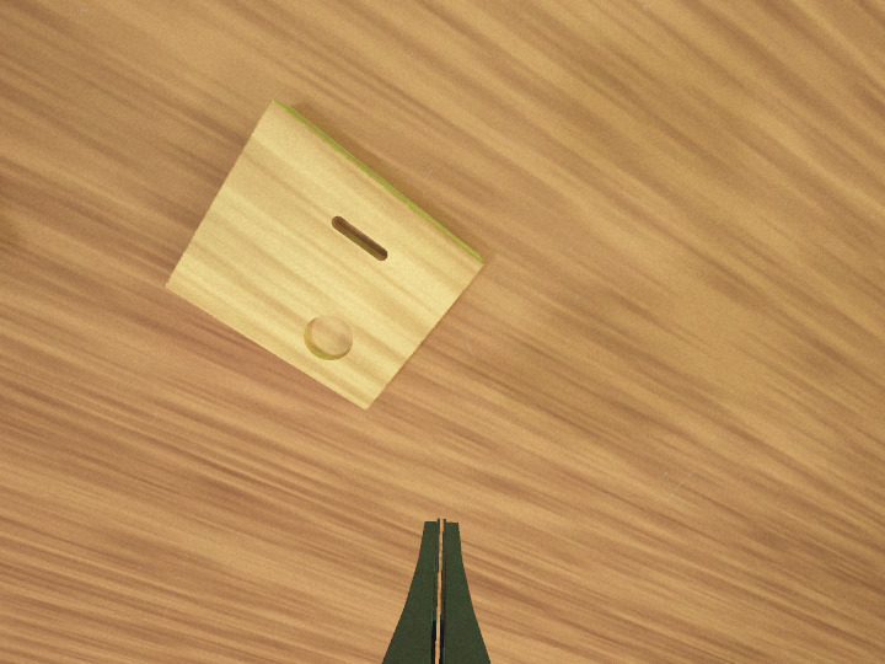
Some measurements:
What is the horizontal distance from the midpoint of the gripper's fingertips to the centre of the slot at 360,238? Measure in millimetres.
70

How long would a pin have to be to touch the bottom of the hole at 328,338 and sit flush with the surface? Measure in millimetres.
5

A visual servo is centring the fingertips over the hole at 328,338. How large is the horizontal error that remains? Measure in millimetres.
49

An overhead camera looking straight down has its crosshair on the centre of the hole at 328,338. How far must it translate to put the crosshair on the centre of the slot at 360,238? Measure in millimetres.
37

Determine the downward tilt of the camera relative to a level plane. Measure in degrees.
68

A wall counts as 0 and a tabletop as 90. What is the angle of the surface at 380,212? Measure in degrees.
90

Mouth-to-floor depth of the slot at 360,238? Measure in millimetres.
9

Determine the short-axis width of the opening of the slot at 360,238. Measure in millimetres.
4

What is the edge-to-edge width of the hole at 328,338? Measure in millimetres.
17

